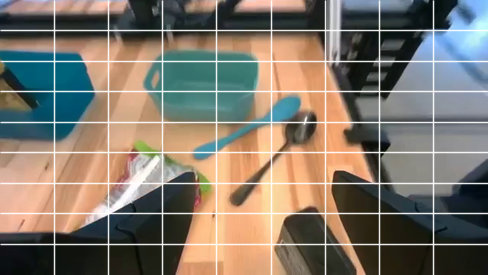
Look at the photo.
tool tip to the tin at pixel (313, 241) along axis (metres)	0.050
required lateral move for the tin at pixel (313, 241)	right
